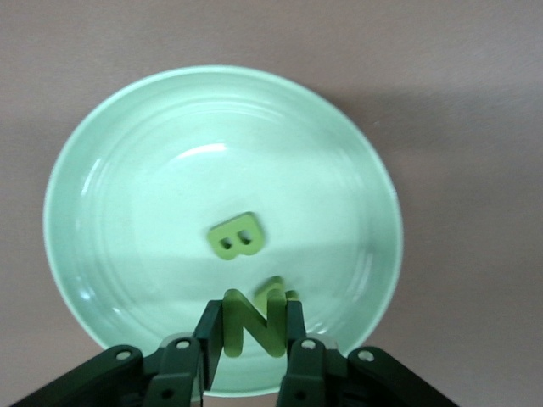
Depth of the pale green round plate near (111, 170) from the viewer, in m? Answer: 0.192 m
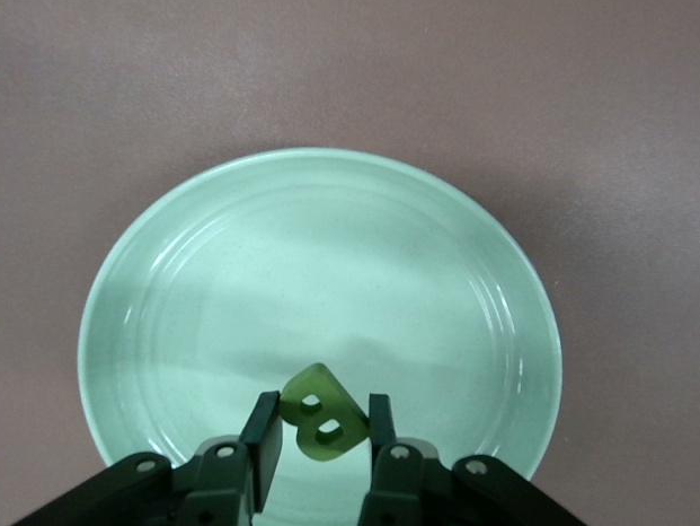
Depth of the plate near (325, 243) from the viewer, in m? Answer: 0.188 m
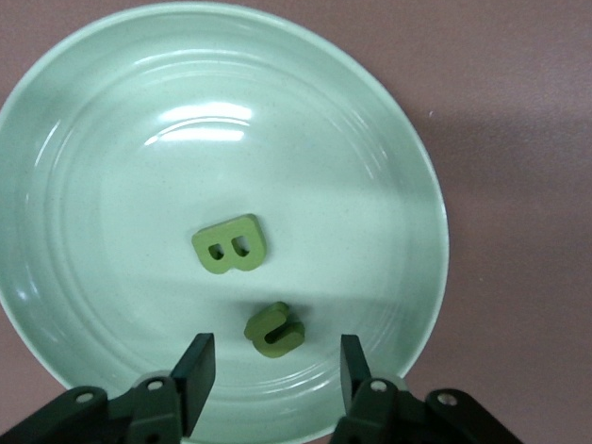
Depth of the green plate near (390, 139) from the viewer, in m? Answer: 0.141 m
